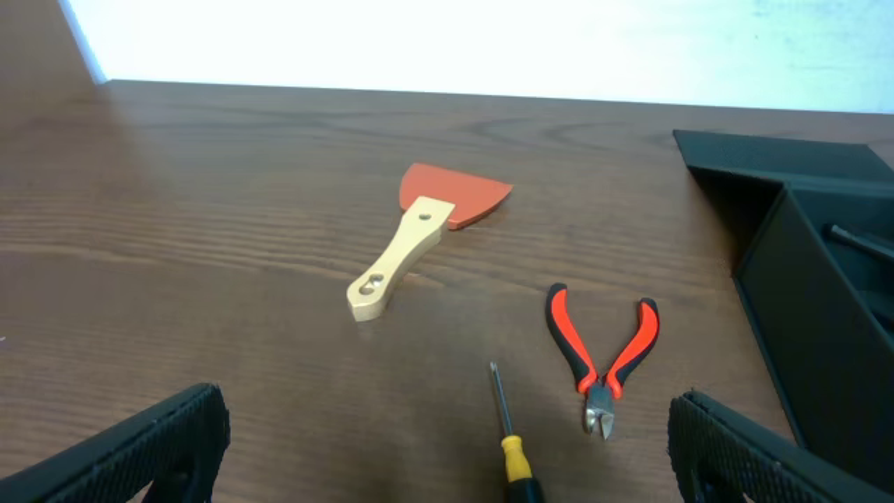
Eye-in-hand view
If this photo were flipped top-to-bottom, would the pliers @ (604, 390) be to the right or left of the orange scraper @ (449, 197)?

Right.

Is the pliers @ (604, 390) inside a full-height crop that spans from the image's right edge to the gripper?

Yes.

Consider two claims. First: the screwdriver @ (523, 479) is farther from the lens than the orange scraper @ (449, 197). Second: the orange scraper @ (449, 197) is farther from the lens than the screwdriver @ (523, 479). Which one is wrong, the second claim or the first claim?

The first claim.

